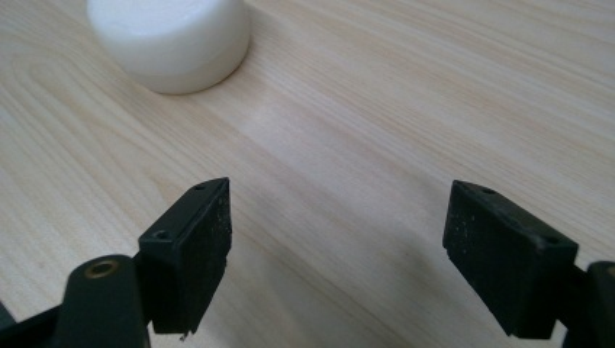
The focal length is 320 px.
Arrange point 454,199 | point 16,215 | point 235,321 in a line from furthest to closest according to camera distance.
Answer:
point 16,215
point 235,321
point 454,199

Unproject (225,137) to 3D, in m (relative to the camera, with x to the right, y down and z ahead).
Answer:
(-0.036, -0.016, 0.139)

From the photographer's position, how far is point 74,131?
145mm

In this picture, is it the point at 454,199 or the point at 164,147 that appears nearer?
the point at 454,199

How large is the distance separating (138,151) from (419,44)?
0.466 feet

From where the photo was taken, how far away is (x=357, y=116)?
139 millimetres

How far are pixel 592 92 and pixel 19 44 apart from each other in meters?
0.286

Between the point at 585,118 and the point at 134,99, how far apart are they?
0.202 metres

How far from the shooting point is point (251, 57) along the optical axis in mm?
157

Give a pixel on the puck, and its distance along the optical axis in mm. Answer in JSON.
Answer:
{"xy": [170, 39], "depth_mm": 121}

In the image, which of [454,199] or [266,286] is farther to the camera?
[266,286]

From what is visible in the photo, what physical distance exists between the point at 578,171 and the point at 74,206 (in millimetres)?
203

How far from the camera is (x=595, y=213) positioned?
0.381 ft

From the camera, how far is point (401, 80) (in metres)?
0.146

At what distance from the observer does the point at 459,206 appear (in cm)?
8.6

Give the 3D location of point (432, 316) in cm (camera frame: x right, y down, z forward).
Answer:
(4.2, 4.8, 10.5)

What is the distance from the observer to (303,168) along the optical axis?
13.0 cm

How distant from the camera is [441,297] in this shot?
107mm
